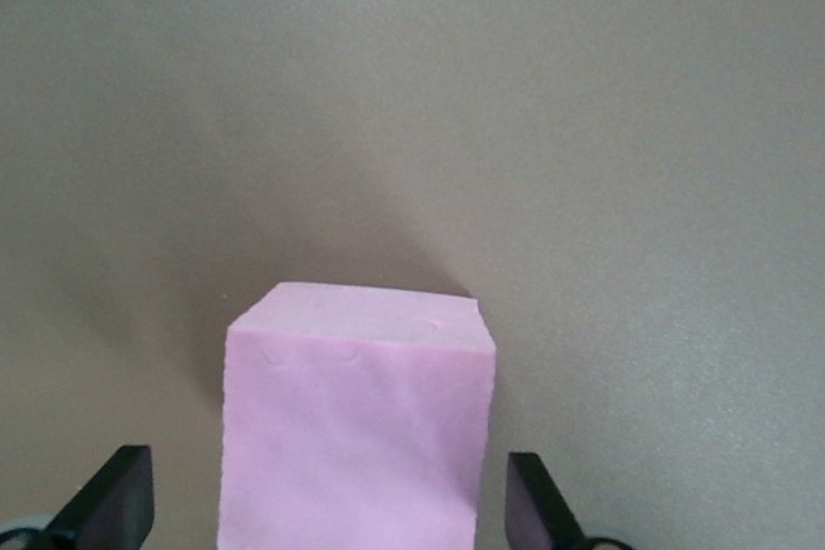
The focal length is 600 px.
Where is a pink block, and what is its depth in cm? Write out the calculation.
Position in the image: (358, 387)
Endpoints: (224, 412), (485, 443)
Size in the image = √((485 − 224)² + (443 − 412)²) = 263 px
Actual size ≈ 6.1 cm
Distance = focal length × actual size ÷ size in the image = 600 × 6.1 ÷ 263 = 13.9 cm
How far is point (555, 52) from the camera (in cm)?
18.1
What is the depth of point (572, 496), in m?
0.200
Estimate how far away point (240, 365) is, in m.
0.140
